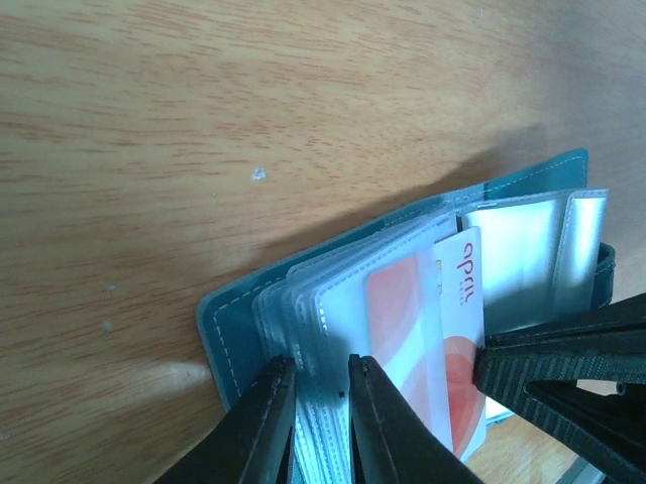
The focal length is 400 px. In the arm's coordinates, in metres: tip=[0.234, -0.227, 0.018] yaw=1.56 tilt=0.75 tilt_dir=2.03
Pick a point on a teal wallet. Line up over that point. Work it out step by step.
Teal wallet: pixel (225, 318)
Spot straight below the gripper: (322, 378)
Error right in the image ≈ -0.020 m
Error up in the image ≈ 0.017 m
Image right, in the arm's axes = (cos(yaw), sin(yaw)) = (cos(1.56), sin(1.56)) = (0.011, 1.000)
Image up, in the arm's axes = (-sin(yaw), cos(yaw)) = (-1.000, 0.011)
Move = error right · image right + error up · image up = -0.020 · (0.011, 1.000) + 0.017 · (-1.000, 0.011) = (-0.017, -0.020) m
New position = tip + move = (0.234, -0.227) + (-0.017, -0.020) = (0.217, -0.247) m
Length of the move = √((-0.017)² + (-0.020)²) = 0.026 m
Lined up before moving (within 0.02 m)? 0.026 ≥ 0.02, so no
